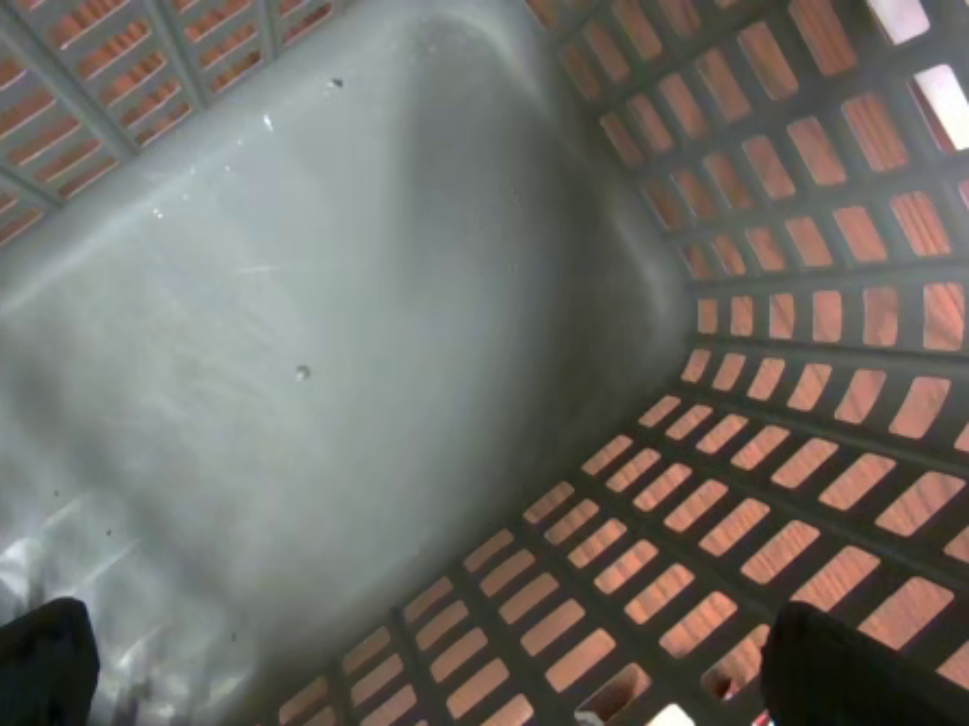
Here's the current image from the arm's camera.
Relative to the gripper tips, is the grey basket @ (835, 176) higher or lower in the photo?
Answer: Higher.
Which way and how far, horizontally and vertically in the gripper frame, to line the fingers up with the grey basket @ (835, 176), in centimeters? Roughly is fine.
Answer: 15 centimetres to the right; 3 centimetres up.
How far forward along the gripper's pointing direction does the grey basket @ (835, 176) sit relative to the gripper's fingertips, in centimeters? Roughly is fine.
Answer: 19 centimetres.
